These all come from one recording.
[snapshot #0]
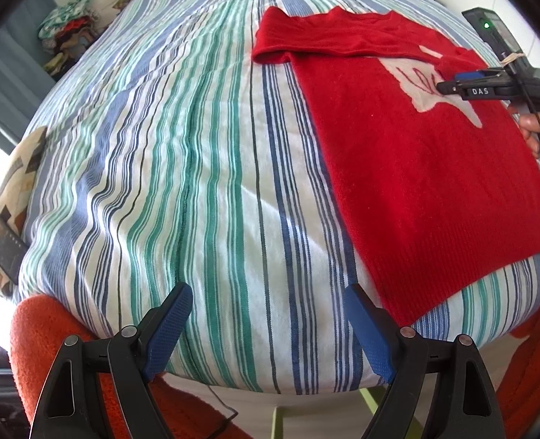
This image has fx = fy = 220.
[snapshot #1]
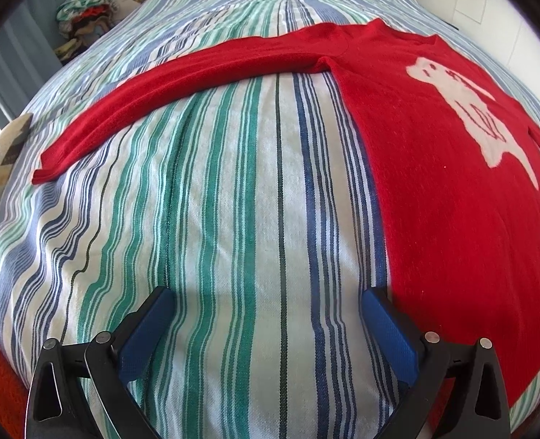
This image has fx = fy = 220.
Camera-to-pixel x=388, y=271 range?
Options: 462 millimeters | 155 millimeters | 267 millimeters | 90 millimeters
90 millimeters
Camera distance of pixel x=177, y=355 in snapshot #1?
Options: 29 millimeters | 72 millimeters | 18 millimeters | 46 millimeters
72 millimeters
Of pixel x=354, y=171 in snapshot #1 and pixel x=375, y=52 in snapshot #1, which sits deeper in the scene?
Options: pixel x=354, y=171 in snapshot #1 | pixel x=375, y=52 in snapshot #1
pixel x=375, y=52 in snapshot #1
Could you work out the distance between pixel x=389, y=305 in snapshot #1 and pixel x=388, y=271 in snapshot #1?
18 millimeters.
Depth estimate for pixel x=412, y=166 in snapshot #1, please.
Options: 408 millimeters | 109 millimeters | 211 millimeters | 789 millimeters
109 millimeters
